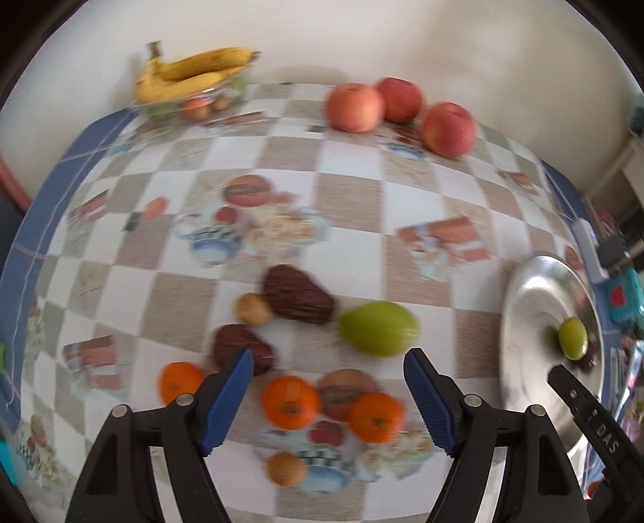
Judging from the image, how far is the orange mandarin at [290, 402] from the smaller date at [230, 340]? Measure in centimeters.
5.3 cm
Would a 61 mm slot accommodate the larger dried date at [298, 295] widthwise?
Yes
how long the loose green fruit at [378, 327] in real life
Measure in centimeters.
5.7 cm
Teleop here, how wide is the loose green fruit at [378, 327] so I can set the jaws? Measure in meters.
0.038 m
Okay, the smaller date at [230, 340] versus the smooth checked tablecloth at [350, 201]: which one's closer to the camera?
The smaller date
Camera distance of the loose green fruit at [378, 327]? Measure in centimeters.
15.3 cm
